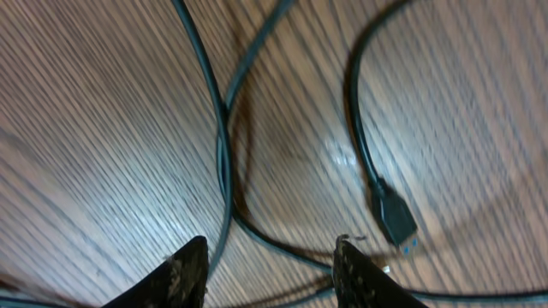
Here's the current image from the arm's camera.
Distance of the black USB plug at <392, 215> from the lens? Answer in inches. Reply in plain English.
In camera coordinates, the black USB plug at <392, 215> has a depth of 5.6 in.
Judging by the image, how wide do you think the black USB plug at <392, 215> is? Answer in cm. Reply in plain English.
In reality, the black USB plug at <392, 215> is 1.7 cm wide.
